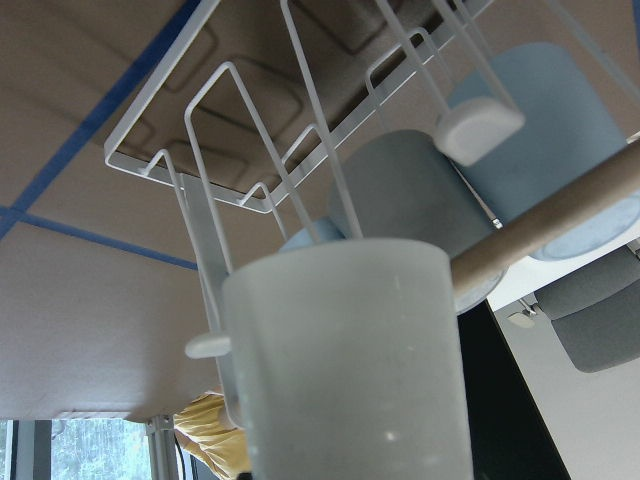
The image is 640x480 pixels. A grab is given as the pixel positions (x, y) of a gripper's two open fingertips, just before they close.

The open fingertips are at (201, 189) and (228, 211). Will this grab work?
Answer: No

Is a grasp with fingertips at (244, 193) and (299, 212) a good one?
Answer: Yes

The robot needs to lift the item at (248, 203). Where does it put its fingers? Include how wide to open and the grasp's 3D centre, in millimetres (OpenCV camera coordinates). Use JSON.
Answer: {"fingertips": [[252, 222], [308, 196]], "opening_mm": 46, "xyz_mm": [-30, -22, 342]}

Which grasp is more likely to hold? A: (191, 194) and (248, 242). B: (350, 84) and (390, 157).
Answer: A

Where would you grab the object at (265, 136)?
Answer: [[191, 252], [330, 157]]

